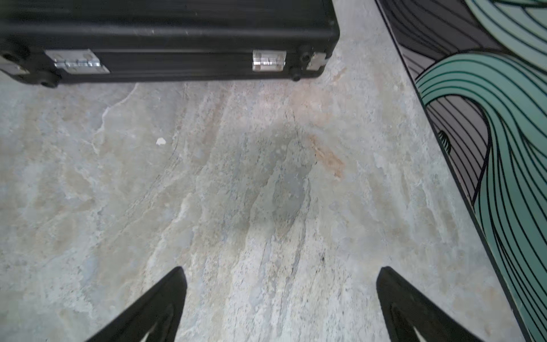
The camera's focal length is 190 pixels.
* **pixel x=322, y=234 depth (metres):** 0.197
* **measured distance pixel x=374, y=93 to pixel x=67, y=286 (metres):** 0.361
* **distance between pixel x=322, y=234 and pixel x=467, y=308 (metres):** 0.172
